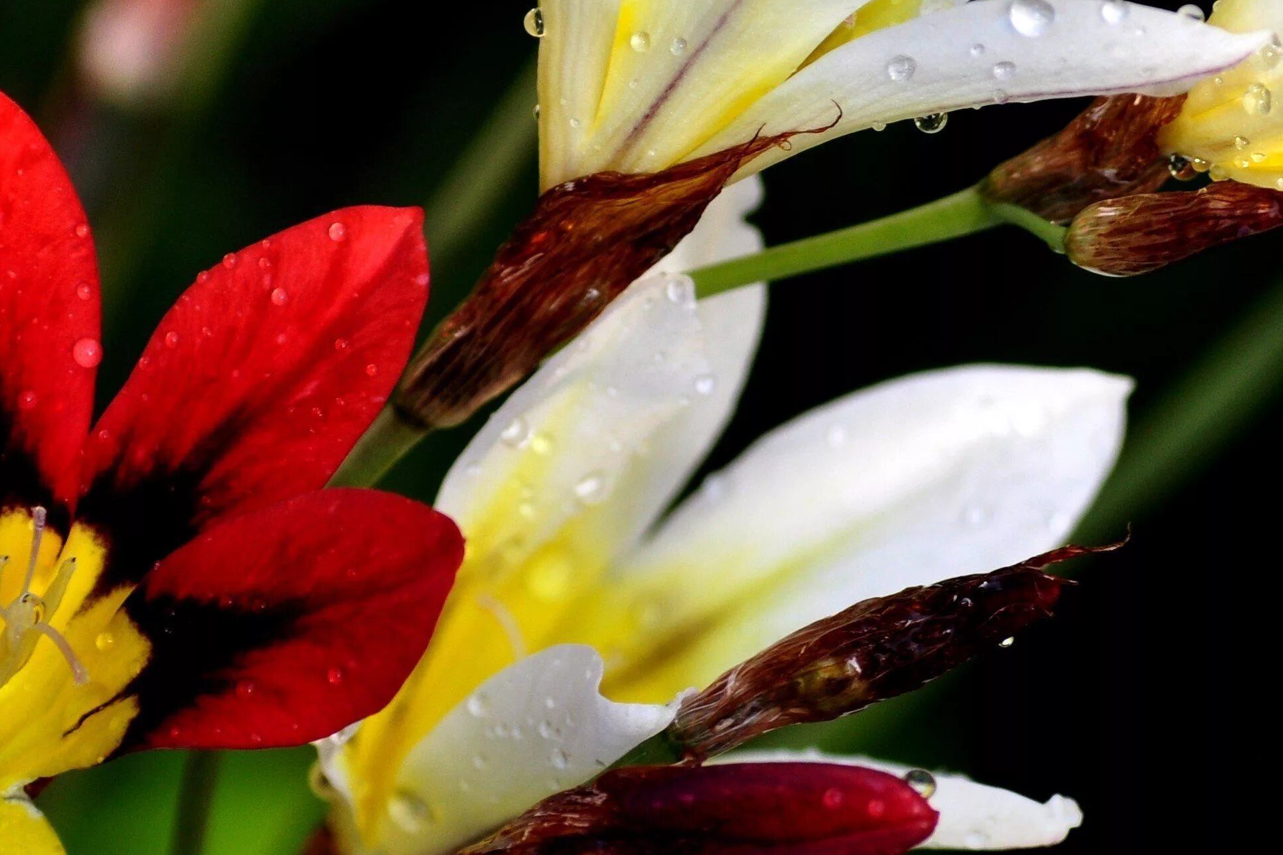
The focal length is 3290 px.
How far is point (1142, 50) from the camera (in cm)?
14.7
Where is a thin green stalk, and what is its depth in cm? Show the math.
Position in the image: (874, 241)
Endpoints: (692, 279), (1052, 225)
Size in pixels = √((1052 − 692)² + (279 − 225)²) = 364 px
True size ≈ 1.7 cm
Distance = focal length × true size ÷ size in pixels = 3290 × 1.7 ÷ 364 = 15.4 cm
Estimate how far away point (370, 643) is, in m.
0.145
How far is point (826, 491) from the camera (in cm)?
18.0
